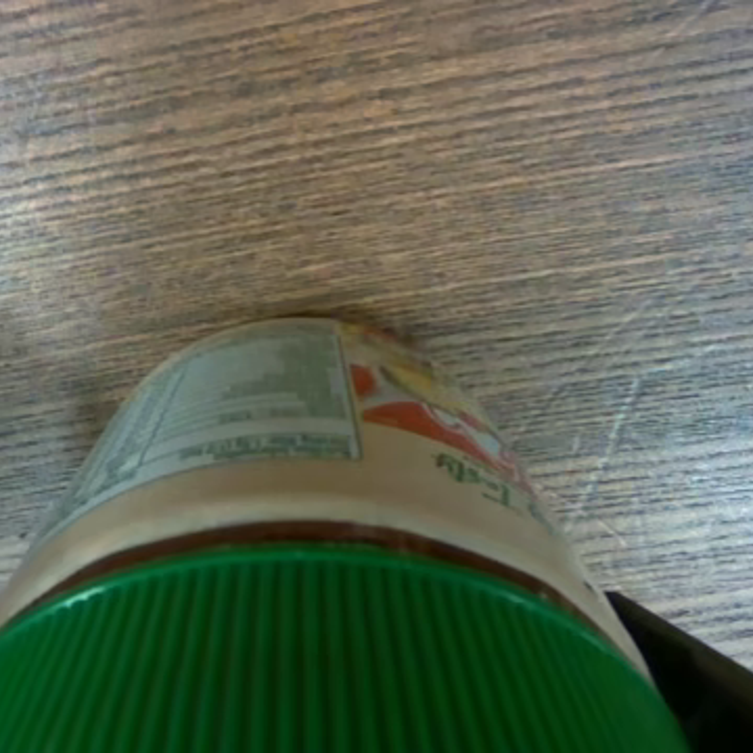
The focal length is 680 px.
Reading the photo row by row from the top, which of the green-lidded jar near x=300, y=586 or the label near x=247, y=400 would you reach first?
The label
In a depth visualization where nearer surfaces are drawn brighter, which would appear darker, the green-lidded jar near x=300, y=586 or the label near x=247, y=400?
The label
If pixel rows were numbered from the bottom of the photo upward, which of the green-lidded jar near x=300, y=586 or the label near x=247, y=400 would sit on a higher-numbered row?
The label
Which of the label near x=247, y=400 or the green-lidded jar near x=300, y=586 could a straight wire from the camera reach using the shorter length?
The green-lidded jar
